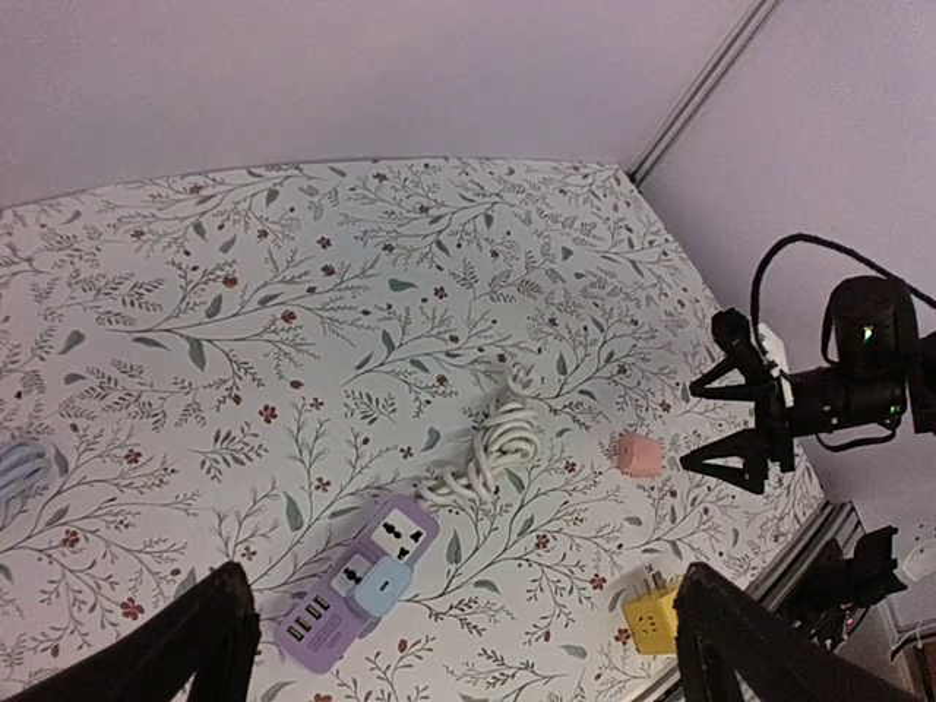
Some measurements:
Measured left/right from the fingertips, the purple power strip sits 4.2 in to the left.
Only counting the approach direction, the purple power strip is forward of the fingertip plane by 5.3 in.
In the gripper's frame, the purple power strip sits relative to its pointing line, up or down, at 9.2 in down.
